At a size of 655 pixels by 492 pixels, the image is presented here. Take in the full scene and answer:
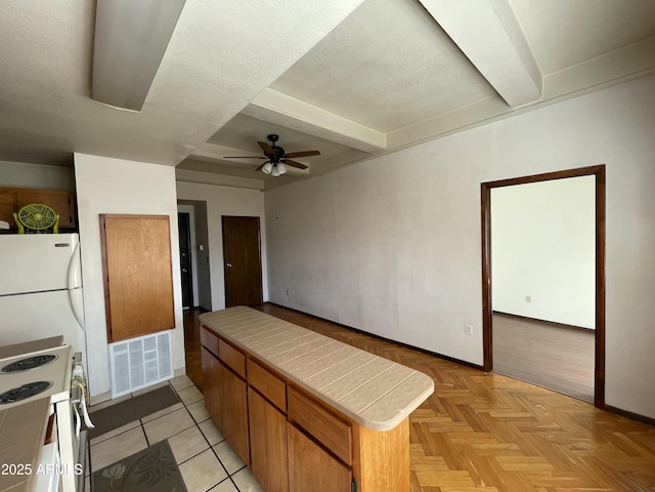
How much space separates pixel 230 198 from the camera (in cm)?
549

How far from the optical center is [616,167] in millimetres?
2021

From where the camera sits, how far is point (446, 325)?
3047 mm

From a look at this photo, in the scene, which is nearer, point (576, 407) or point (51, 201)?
point (576, 407)

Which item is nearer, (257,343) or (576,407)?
(257,343)

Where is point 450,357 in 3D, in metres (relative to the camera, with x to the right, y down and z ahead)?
(1.39, 1.25, 3.04)

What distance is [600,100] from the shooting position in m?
2.06

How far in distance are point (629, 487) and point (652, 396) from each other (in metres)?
0.82

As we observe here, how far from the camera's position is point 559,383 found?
2.54 metres

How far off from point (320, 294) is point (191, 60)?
3912 mm

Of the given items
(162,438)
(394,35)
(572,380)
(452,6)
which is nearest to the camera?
(452,6)

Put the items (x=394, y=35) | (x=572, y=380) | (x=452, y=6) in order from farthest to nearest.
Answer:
(x=572, y=380) → (x=394, y=35) → (x=452, y=6)

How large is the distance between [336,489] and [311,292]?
3891 millimetres

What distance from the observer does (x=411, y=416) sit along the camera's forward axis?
221 cm

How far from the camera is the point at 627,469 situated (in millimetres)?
1631

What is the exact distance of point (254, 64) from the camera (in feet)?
4.34

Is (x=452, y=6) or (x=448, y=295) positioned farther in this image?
(x=448, y=295)

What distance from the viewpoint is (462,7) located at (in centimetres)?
138

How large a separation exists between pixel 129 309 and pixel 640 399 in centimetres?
441

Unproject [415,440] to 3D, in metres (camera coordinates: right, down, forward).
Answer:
(0.63, 1.39, 1.94)

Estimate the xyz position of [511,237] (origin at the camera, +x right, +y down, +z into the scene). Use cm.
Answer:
(301, -14, 443)

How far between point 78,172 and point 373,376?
307 cm

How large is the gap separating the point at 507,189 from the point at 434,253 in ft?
7.51
